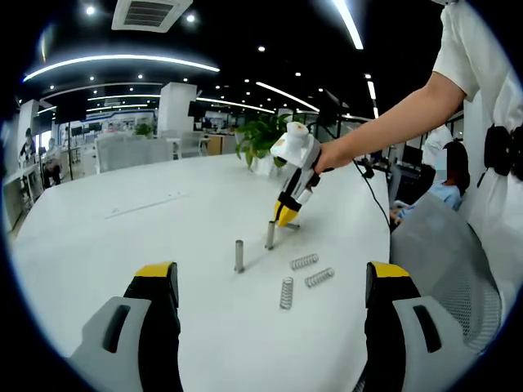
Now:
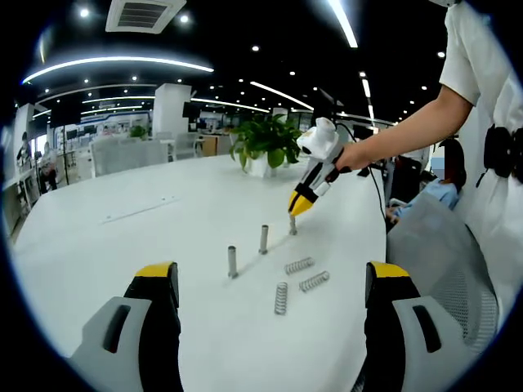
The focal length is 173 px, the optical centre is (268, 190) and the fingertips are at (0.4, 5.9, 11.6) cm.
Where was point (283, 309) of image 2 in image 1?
[289, 303]
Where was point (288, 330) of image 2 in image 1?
[292, 326]
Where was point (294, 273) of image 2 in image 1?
[300, 269]
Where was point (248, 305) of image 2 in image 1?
[254, 299]
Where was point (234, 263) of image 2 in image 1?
[241, 257]
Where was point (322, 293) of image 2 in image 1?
[326, 290]
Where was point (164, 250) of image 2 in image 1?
[168, 245]
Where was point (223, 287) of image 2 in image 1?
[229, 282]
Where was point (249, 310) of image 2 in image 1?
[255, 305]
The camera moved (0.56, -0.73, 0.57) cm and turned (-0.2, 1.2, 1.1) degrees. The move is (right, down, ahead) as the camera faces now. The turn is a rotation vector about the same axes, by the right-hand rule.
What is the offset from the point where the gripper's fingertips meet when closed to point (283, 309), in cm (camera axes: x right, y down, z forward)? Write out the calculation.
Match in image 1: (289, 303)
Lens distortion: too large to triangulate
Depth ≈ 19.7 cm
Right of the camera ≈ 2.1 cm
Down from the camera ≈ 16.3 cm
From the fingertips = (right, down, depth) - fingertips = (2.1, 16.3, 19.7) - (0.4, 5.9, 11.6) = (1.7, 10.4, 8.1) cm
Would the fingertips close on that exact spot? no
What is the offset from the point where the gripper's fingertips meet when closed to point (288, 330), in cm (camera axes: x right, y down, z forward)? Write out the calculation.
Match in image 1: (292, 326)
Lens distortion: too large to triangulate
Depth ≈ 16.4 cm
Right of the camera ≈ 2.5 cm
Down from the camera ≈ 17.6 cm
From the fingertips = (right, down, depth) - fingertips = (2.5, 17.6, 16.4) - (0.4, 5.9, 11.6) = (2.1, 11.7, 4.8) cm
Would the fingertips close on that exact spot? no
